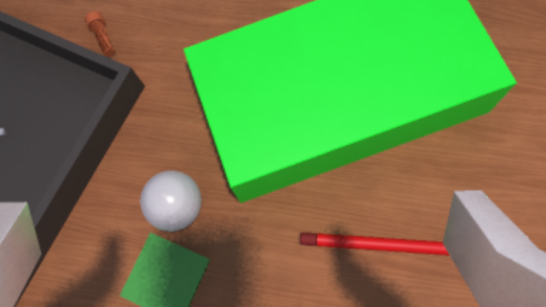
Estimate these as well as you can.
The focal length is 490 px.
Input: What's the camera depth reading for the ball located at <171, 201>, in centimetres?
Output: about 32.1 cm
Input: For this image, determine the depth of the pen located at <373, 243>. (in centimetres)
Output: about 33.7 cm
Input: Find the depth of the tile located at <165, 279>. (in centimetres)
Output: about 34.4 cm
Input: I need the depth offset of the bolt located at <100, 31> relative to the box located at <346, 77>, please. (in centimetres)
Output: about 7.1 cm
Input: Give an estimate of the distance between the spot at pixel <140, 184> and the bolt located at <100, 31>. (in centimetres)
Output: about 13.5 cm
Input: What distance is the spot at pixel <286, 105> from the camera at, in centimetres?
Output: about 32.5 cm
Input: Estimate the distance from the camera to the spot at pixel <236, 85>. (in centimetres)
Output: about 33.2 cm
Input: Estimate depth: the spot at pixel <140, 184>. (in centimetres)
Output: about 37.0 cm
